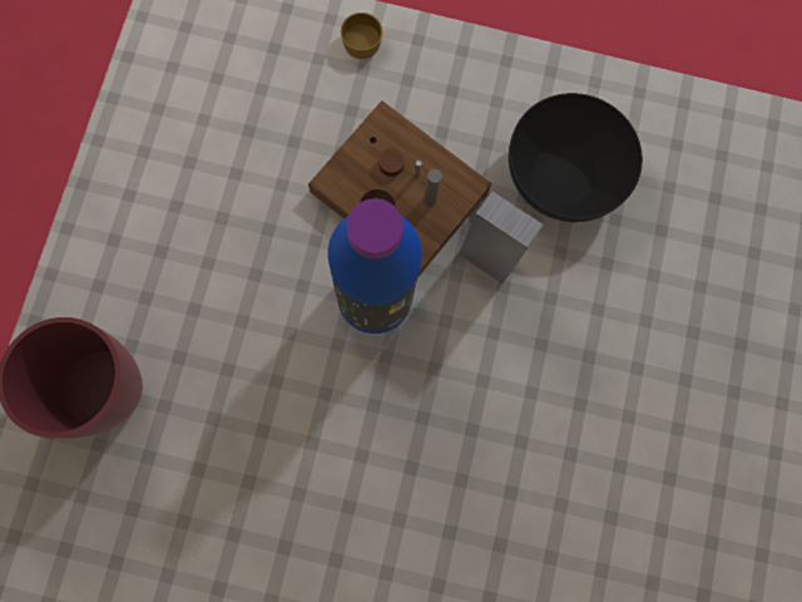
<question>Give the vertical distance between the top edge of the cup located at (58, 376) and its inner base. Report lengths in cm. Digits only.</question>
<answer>7.5</answer>
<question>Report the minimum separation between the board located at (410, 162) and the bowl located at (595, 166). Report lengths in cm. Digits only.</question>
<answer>1.6</answer>
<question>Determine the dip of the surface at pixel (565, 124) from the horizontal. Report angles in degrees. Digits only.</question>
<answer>45</answer>
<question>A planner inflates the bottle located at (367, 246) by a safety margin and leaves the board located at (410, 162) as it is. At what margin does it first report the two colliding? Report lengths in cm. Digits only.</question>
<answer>0.5</answer>
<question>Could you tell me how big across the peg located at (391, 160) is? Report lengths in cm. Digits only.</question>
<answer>1.9</answer>
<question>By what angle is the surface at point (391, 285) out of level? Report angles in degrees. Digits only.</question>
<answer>66</answer>
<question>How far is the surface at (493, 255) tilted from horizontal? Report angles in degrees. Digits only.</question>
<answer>90</answer>
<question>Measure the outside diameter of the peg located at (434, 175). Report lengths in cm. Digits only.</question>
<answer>1.0</answer>
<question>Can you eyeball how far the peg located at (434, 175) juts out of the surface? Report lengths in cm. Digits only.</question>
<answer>5.0</answer>
